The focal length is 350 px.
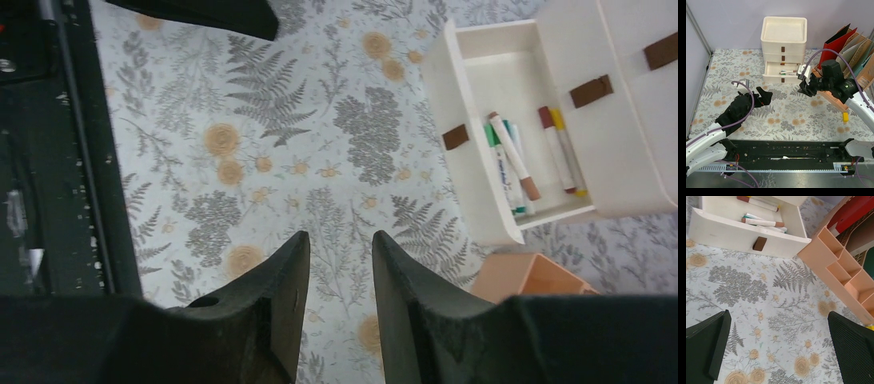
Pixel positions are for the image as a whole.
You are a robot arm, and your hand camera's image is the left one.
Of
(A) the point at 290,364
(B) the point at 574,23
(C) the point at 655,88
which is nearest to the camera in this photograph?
(A) the point at 290,364

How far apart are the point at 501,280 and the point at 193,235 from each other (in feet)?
1.131

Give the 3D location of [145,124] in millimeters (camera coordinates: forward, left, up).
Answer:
(395, 226, 82)

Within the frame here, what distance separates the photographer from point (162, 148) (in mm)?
394

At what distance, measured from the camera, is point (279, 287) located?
0.278ft

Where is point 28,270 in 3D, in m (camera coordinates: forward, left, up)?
(0.348, 0.319, -0.075)

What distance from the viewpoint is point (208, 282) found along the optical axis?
37.8 centimetres

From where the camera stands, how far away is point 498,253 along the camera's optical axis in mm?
443

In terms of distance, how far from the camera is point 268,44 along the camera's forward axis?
1.434 feet

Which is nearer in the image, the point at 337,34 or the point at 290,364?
the point at 290,364

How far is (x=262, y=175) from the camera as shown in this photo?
1.337ft

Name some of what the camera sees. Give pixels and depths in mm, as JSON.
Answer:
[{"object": "drawer", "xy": [511, 88], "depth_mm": 477}]

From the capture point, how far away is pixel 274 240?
1.302ft

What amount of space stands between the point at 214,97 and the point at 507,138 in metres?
0.365

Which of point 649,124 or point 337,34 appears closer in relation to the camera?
point 649,124

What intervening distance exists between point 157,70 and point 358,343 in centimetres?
39.7

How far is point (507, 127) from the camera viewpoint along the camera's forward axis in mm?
452

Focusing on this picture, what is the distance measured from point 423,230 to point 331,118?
181mm
